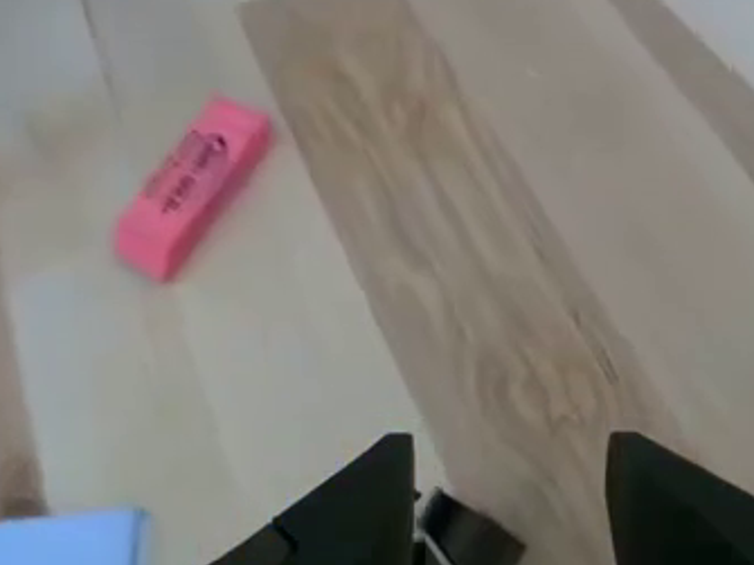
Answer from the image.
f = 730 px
Which way should the pink eraser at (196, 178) be pushed to move it toward the nearest side edge of the photo, right or left?
Left.
Which direction, left or right, do you sweep the pink eraser to get it closer to the gripper, as the camera sees it?
Right.
